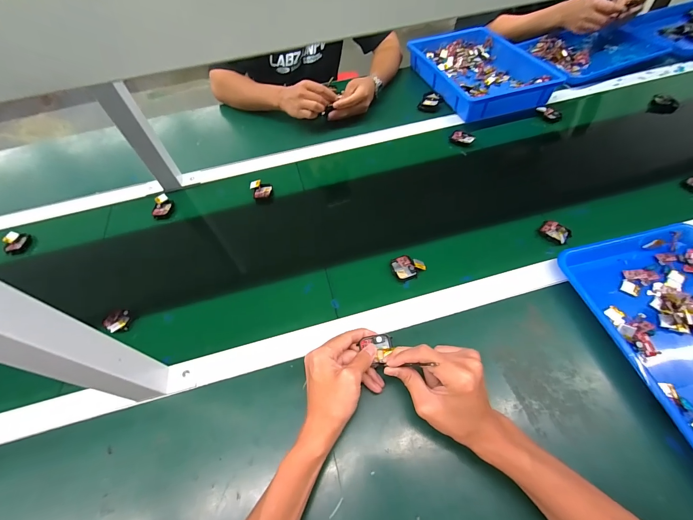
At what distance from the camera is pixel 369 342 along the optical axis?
0.406 meters

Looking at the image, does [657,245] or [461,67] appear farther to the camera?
[461,67]

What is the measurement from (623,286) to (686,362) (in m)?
0.115

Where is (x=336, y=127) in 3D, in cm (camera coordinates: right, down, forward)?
(-2.7, -34.6, 79.2)

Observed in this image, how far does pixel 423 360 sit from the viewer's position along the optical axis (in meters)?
0.318

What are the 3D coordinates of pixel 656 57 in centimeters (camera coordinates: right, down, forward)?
(81.6, -53.2, 79.5)

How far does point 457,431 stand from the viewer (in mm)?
317

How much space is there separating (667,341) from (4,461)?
34.27 inches

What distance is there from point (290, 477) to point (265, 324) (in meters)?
0.208

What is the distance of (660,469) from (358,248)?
98.2 cm

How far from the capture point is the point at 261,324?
1.506 ft

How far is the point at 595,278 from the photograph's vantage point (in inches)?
17.83

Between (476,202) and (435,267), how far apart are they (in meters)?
0.694

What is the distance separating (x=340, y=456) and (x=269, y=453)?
0.294ft

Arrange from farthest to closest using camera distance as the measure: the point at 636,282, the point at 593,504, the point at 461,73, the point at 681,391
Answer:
the point at 461,73, the point at 636,282, the point at 681,391, the point at 593,504

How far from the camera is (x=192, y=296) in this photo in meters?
0.772

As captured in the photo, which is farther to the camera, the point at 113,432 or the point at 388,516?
the point at 113,432

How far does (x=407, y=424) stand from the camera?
1.232ft

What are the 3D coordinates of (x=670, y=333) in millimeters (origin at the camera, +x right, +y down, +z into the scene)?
(438, 100, 409)

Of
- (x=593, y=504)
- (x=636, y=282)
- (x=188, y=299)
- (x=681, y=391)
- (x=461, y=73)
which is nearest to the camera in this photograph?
(x=593, y=504)

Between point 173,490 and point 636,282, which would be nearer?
point 173,490

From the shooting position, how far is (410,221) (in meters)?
1.165

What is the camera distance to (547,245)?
518 mm
